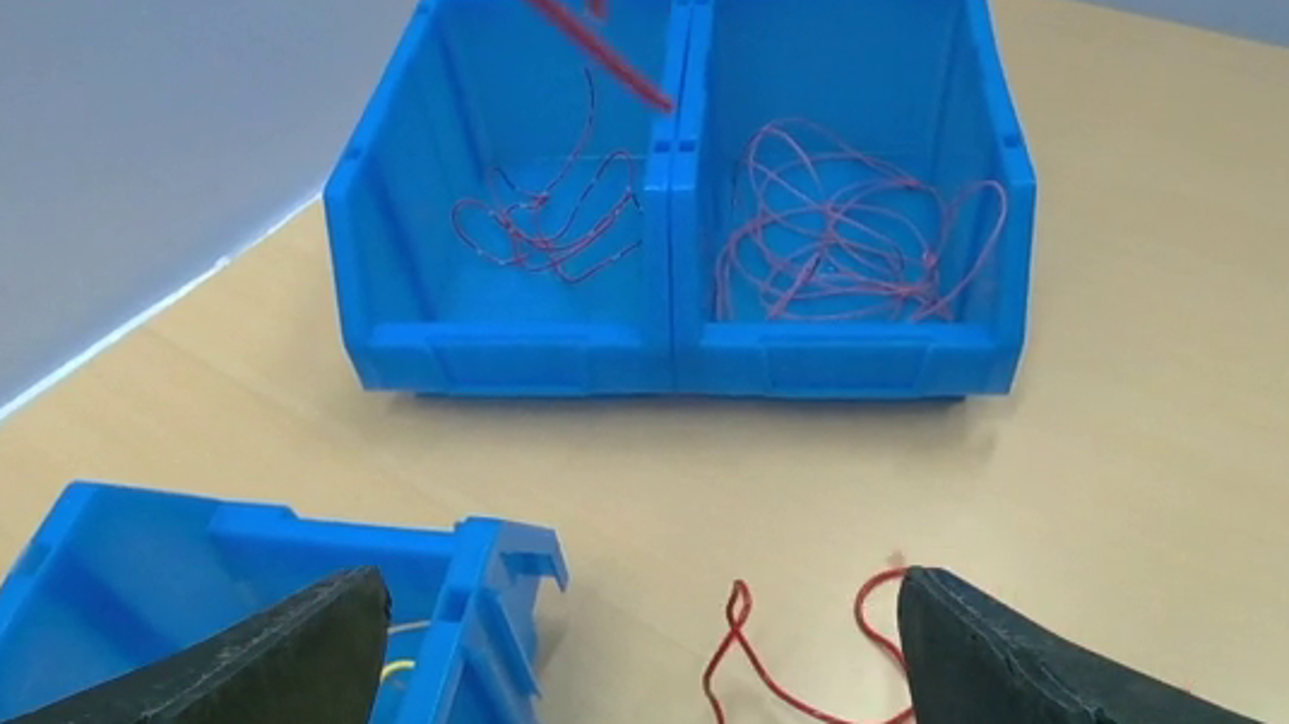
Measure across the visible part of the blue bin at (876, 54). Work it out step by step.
Actual size ≈ 29.7 cm
Edge pixels: (330, 181), (1032, 181)
Apparent size = 1032 - 330 = 702 px
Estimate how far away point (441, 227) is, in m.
0.519
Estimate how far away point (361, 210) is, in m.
0.421
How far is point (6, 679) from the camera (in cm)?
27.9
